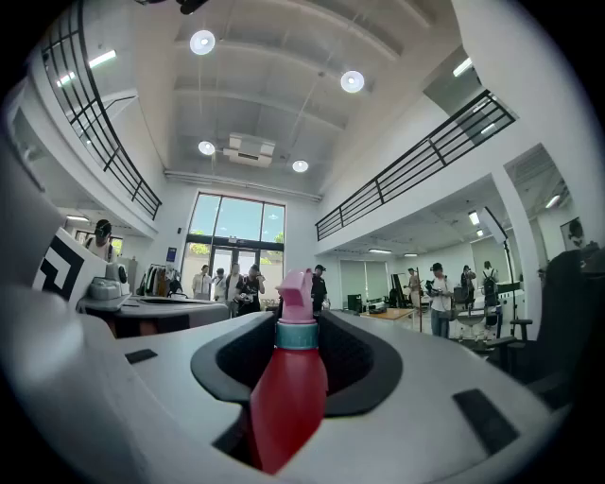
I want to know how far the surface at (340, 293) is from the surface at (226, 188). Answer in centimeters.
~493.4 centimeters

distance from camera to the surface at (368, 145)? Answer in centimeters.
~272.4 centimeters

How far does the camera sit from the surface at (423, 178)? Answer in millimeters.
~1695 millimeters

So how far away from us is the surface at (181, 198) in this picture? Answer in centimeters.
~345.4 centimeters

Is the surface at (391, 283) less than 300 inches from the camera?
Yes

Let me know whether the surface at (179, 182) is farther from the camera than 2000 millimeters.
Yes

